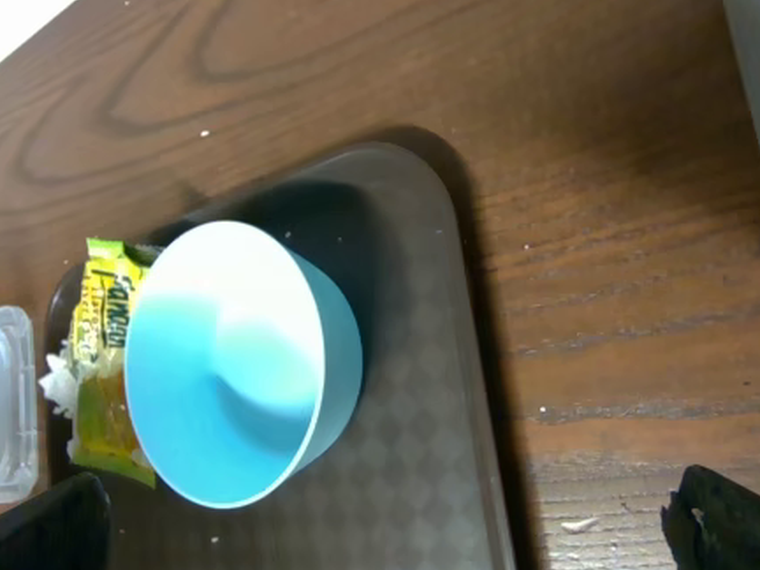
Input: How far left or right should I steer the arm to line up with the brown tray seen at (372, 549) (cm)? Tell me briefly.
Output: Something like 0.4cm left.
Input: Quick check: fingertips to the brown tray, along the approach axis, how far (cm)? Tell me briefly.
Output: About 11.1cm.
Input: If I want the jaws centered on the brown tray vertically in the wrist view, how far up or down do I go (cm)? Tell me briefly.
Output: 12.6cm down relative to the gripper axis.
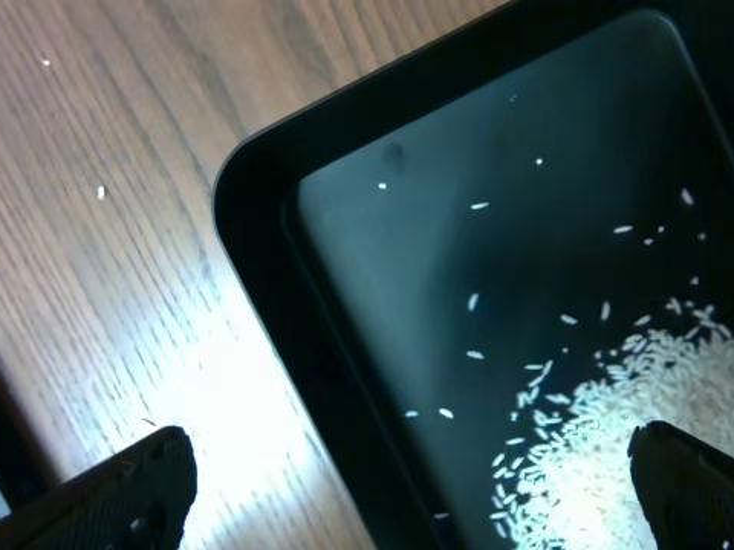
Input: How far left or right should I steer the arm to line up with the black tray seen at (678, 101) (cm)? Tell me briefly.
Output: Something like 10.0cm right.
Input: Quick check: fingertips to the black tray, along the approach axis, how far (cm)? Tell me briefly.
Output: About 12.1cm.
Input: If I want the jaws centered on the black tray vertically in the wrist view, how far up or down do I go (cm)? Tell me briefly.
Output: 5.0cm up relative to the gripper axis.
